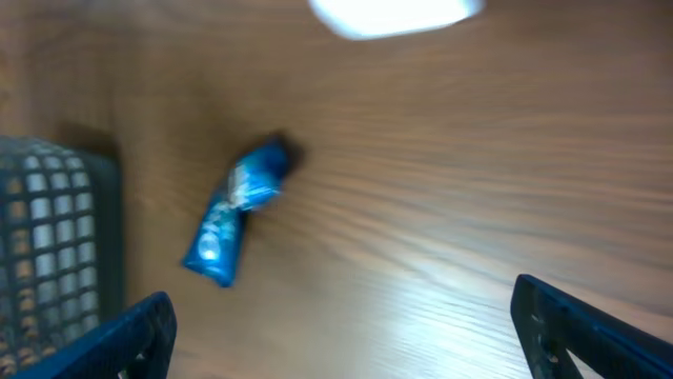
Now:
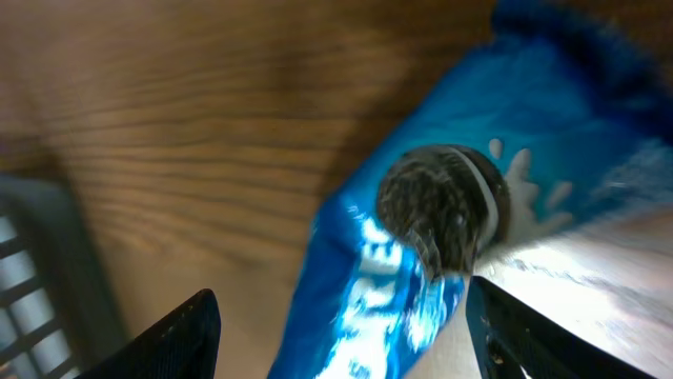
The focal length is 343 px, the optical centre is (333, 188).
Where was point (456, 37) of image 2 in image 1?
[287, 152]
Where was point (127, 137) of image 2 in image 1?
[165, 150]
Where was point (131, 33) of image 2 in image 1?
[181, 108]
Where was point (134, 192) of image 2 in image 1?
[159, 177]
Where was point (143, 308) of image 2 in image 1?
[143, 243]
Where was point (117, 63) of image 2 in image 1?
[170, 117]
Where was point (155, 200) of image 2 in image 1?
[170, 183]
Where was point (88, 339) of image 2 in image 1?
[106, 254]
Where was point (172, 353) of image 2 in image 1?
on the gripper
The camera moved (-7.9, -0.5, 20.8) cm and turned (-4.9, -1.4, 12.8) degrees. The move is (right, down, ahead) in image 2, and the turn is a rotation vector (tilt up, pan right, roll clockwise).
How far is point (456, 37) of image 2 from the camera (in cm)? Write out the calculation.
Match in image 1: (287, 152)
Lens distortion: small
Corrected for the turn = (287, 152) rotated by (4.9, 1.4, -12.8) degrees = (285, 133)
Disparity in x = 285 - 456 = -171 px
Pixels from centre = 285 - 333 = -48 px
Depth = (focal length · move right - pixels from centre · move ahead) / disparity = (343 · (-7.9) - (-48) · 20.8) / (-171) = (-2709.7 - (-998.4)) / (-171) = -1711.3 / (-171) = 10.0 cm
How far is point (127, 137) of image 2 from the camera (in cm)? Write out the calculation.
Match in image 1: (165, 150)
Lens distortion: small
Corrected for the turn = (165, 150) rotated by (4.9, 1.4, -12.8) degrees = (166, 158)
Disparity in x = 166 - 127 = 39 px
Pixels from centre = 166 - 333 = -167 px
Depth = (focal length · move right - pixels from centre · move ahead) / disparity = (343 · (-7.9) - (-167) · 20.8) / 39 = (-2709.7 - (-3473.6)) / 39 = 763.9 / 39 = 19.6 cm
